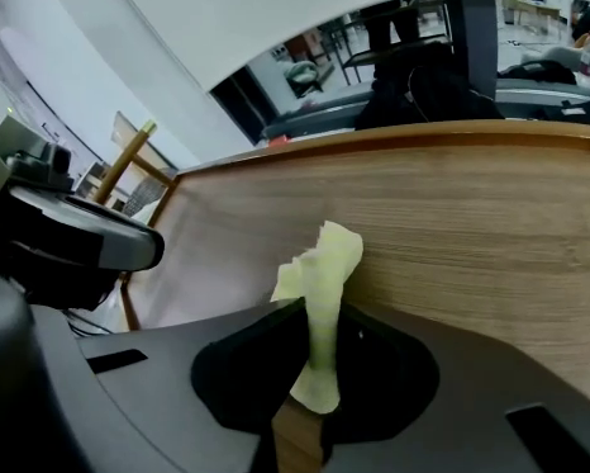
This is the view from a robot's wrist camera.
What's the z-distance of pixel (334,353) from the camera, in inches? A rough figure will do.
Looks like 4 in.
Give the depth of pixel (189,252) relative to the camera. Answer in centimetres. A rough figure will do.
Maybe 24 cm.
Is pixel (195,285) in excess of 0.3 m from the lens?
no
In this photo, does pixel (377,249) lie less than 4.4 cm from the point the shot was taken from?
no
